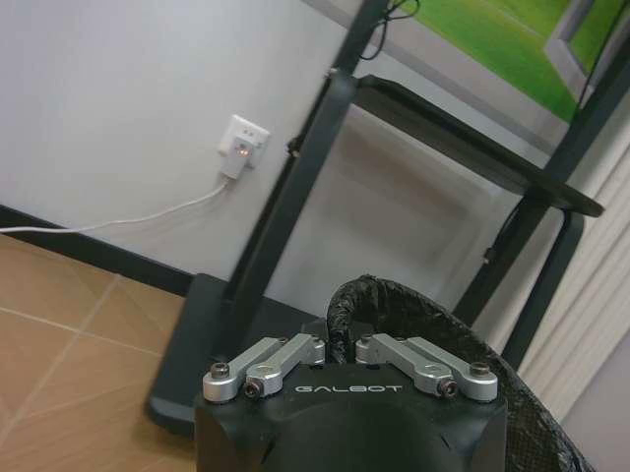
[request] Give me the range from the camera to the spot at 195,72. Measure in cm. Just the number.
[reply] 77.8
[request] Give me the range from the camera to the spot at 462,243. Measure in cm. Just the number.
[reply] 101.4
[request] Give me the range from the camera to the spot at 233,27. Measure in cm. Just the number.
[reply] 76.2
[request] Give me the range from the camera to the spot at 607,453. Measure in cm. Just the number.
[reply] 100.5
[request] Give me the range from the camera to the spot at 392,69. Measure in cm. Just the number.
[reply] 83.8
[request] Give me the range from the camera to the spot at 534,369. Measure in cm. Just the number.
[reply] 99.2
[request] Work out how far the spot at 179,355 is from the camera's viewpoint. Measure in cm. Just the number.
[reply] 60.0
